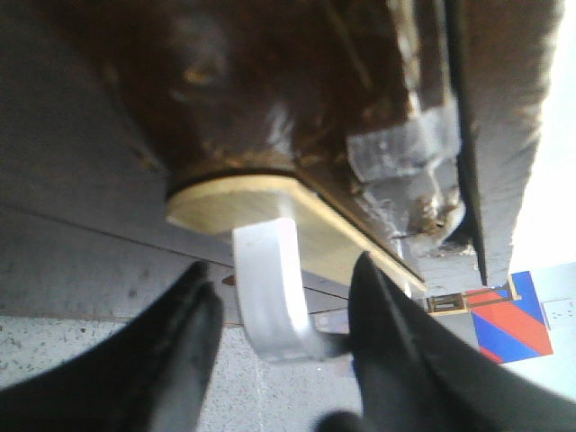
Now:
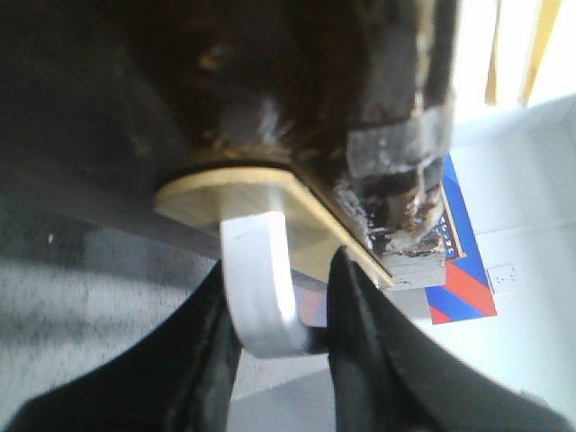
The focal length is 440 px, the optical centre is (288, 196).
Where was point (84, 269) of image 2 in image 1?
out of view
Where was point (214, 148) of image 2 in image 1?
moved
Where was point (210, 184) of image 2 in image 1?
moved
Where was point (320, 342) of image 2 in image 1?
on the gripper
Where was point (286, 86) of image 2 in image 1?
moved
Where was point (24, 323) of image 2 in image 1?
out of view
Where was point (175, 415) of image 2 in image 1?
on the gripper
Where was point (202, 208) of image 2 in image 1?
moved
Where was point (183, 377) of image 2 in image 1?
on the gripper
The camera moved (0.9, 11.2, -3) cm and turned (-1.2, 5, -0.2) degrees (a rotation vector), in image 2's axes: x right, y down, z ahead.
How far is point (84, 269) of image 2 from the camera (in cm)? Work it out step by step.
Same point in image 1: out of view, so can't triangulate
Depth by eye ≈ 24.4 cm
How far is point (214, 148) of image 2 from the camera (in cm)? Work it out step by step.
Same point in image 1: it moved, so can't triangulate
Depth by eye ≈ 7.5 cm
